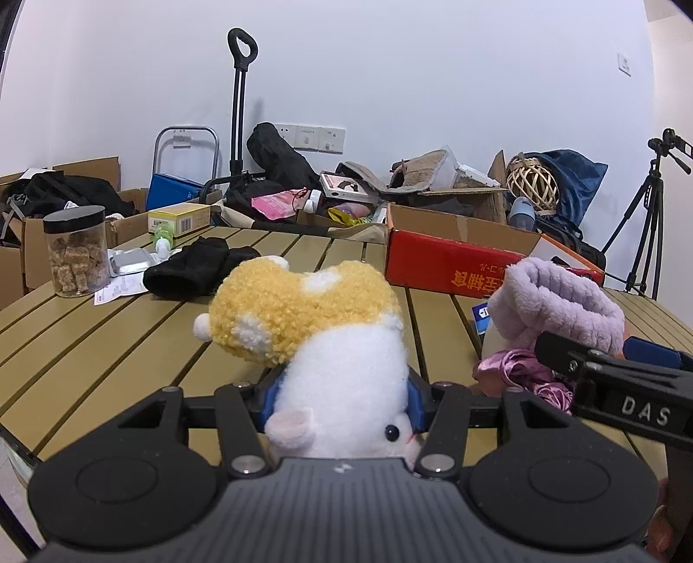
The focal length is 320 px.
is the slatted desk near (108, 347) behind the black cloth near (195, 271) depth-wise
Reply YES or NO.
NO.
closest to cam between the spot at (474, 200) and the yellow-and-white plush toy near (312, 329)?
The yellow-and-white plush toy near (312, 329).
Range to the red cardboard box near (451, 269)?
39 cm.
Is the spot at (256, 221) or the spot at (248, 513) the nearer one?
The spot at (248, 513).
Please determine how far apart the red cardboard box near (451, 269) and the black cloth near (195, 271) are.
30 cm.
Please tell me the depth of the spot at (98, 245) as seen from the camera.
30 cm.
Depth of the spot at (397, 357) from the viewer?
13 cm.
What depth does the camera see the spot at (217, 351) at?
25 cm.
